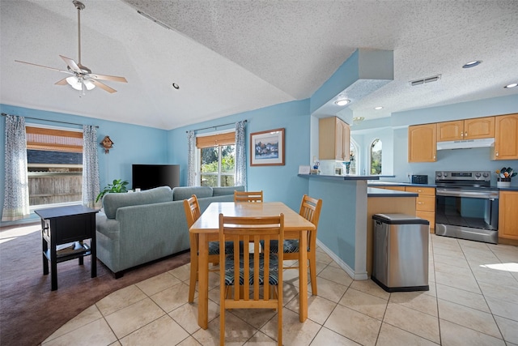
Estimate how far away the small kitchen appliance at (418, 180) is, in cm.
414.5
